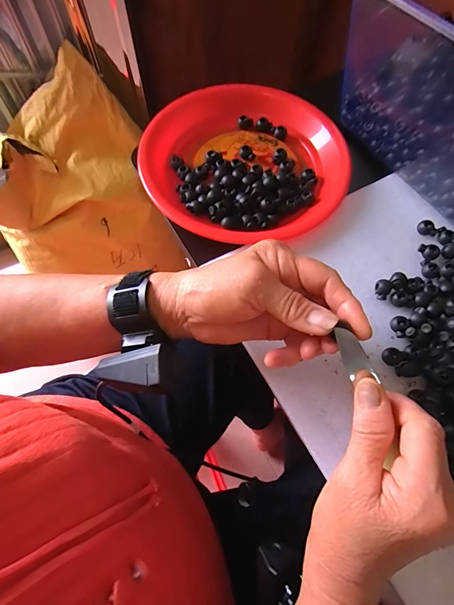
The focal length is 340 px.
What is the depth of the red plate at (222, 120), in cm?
38.2
